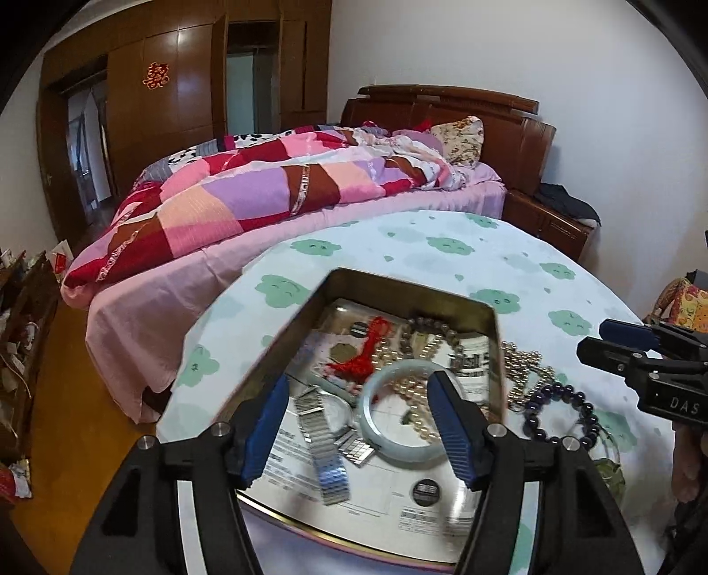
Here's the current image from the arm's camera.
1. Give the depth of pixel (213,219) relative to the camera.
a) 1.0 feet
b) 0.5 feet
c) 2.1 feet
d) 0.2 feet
c) 2.1 feet
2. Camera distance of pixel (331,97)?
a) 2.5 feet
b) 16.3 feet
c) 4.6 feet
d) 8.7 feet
d) 8.7 feet
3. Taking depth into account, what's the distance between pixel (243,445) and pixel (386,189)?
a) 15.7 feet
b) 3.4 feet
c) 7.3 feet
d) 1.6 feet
b) 3.4 feet
